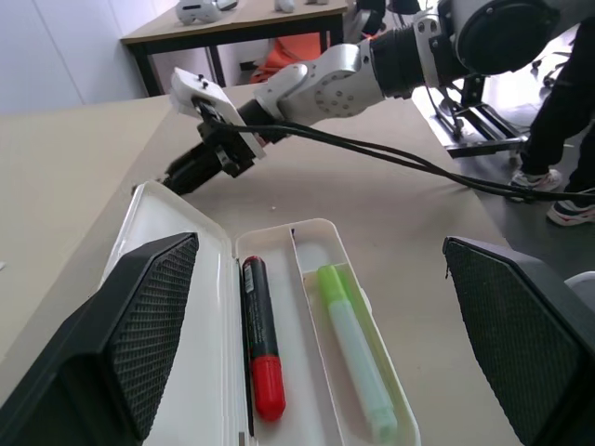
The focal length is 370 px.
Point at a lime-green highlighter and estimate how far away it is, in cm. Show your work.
Location: (352, 349)
Edge pixels: (344, 358), (369, 349)
Size in pixels = sqrt((369 - 344)^2 + (358 - 349)^2) = 27 px
True size ≈ 1.7 cm
Distance = focal length * true size / size in pixels = 370 * 1.7 / 27 = 23.3 cm
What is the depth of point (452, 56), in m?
0.287
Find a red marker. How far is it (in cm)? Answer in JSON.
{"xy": [263, 349], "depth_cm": 22.9}
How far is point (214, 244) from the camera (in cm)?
29.4
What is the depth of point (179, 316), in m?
0.088
